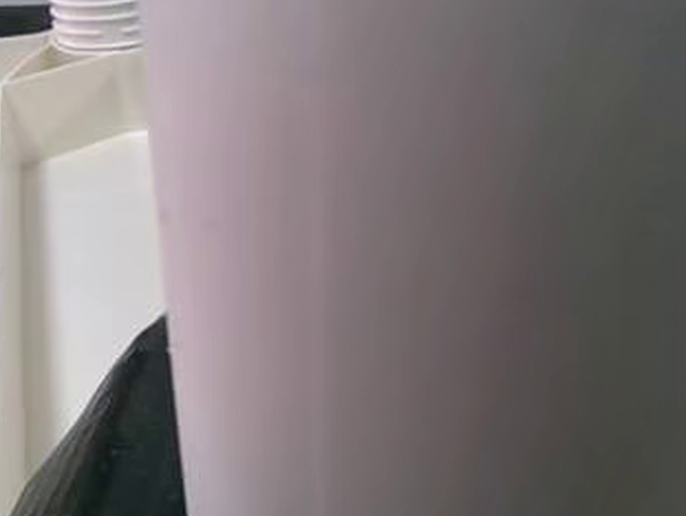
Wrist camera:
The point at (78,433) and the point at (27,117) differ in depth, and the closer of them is the point at (78,433).
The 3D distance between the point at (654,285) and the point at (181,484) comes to 0.034m.
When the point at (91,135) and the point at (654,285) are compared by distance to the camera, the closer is the point at (654,285).
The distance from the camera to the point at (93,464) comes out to 0.063m.
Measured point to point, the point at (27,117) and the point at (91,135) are 0.024m apart.
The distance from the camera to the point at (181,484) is 0.062m.
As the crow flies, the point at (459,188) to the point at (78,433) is 0.035m.
